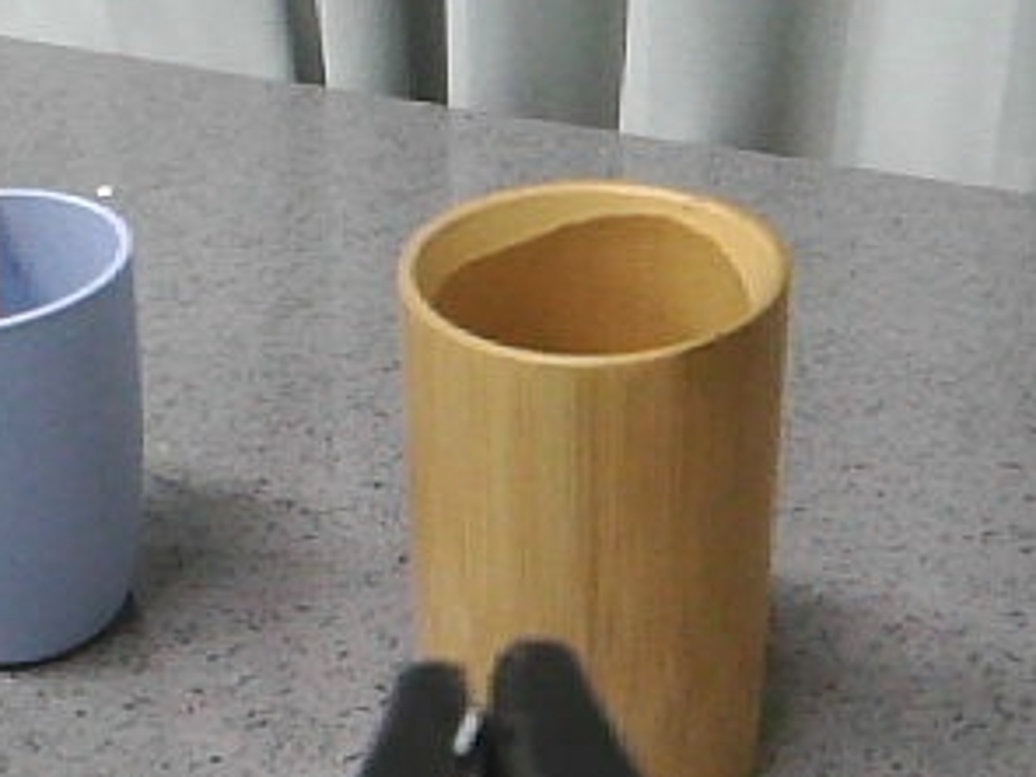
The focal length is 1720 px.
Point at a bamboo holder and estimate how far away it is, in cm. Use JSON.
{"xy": [593, 327], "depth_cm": 39.5}
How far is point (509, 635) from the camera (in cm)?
34.6
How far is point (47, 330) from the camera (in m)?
0.39
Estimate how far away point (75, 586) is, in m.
0.43
